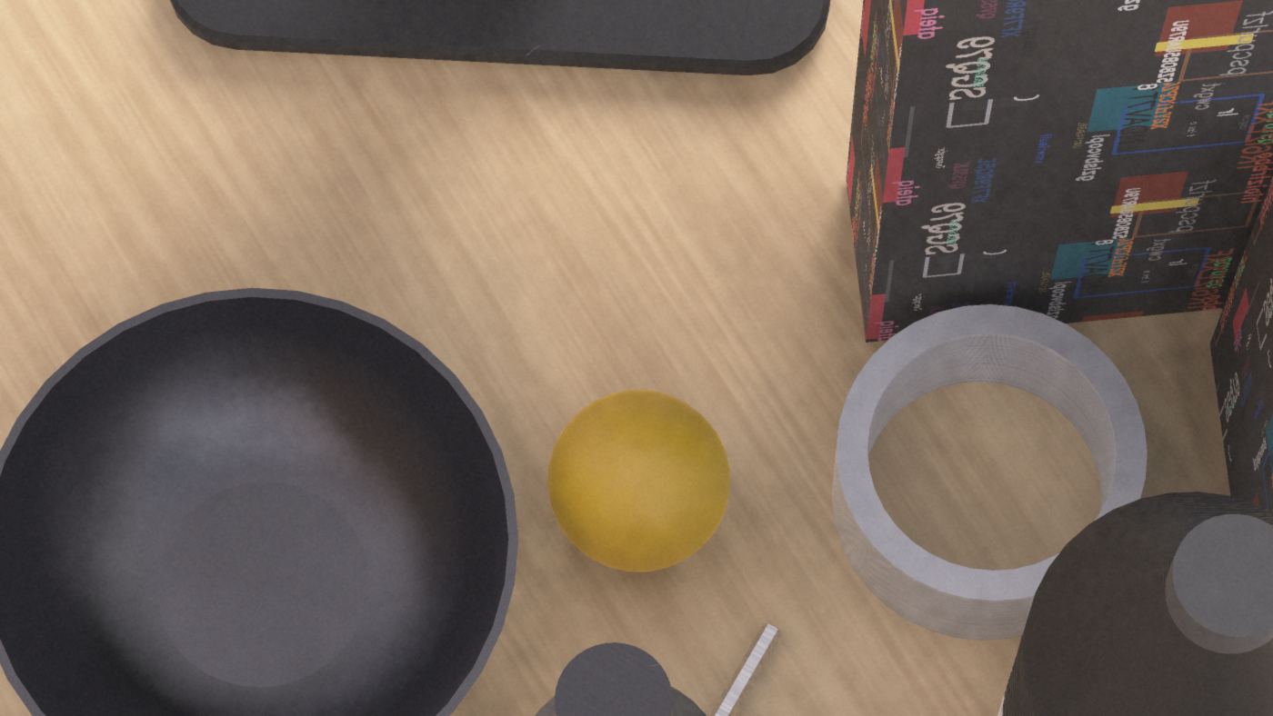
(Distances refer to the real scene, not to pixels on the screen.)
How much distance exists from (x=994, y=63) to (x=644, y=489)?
20.8 centimetres

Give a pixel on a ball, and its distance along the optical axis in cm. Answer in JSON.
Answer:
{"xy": [638, 481], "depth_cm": 122.3}

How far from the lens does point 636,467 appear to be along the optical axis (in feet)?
4.014

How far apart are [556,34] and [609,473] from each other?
6.73 inches

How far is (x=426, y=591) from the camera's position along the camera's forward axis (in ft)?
4.132

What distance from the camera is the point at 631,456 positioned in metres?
1.224

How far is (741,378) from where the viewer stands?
4.238 ft

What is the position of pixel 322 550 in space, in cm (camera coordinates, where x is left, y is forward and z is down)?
(9.9, 127.1, 6.1)

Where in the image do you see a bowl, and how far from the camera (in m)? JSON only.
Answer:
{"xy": [252, 520], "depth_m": 1.275}

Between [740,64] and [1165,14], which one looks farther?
[740,64]

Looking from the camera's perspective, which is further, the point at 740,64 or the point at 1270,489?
the point at 740,64

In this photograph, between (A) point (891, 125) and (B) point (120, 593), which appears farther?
(B) point (120, 593)

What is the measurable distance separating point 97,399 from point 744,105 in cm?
23.4

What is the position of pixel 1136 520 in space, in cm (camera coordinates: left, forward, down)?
(-12.6, 101.6, 4.1)

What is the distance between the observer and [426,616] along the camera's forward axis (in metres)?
1.256

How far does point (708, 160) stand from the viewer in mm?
1316

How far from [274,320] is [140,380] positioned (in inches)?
1.84

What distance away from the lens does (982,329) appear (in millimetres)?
1245

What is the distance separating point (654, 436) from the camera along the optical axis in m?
1.227
